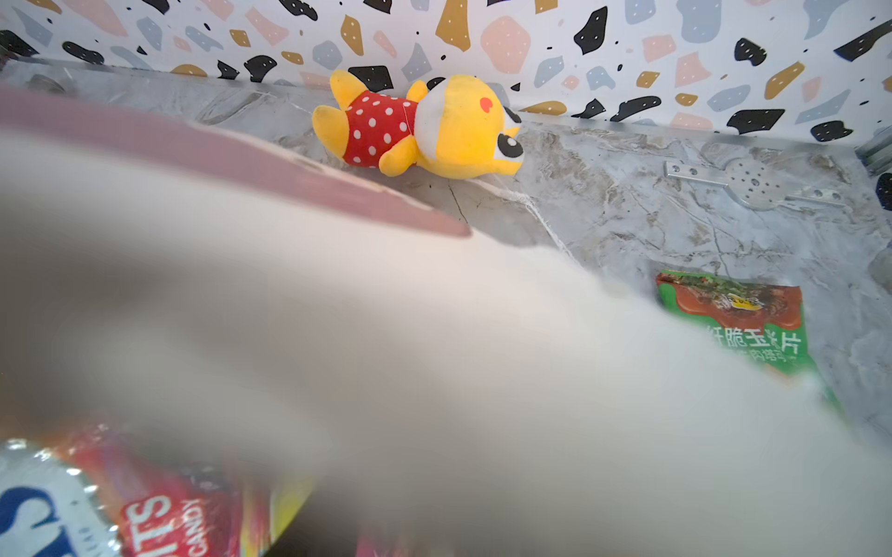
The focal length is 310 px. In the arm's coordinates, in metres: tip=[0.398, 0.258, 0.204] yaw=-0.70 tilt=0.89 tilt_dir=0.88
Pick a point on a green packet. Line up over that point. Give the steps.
Green packet: pixel (750, 316)
Spot straight below the gripper: (440, 437)
Offset right in the image ~ 0.280 m
Offset up in the image ~ 0.090 m
Image right, in the arm's axes = (cos(yaw), sin(yaw)) = (cos(-0.70), sin(-0.70)) = (0.765, -0.644)
Image up, in the arm's axes = (-sin(yaw), cos(yaw)) = (0.644, 0.765)
Move = offset right * image right + offset up * image up = 0.280 * (0.765, -0.644) + 0.090 * (0.644, 0.765) = (0.272, -0.111) m
New position = tip + move = (0.398, 0.258) + (0.272, -0.111) = (0.670, 0.147) m
Distance to move = sqrt(0.272**2 + (-0.111)**2) = 0.294 m
Lined up already (within 0.02 m)? 0.294 >= 0.02, so no
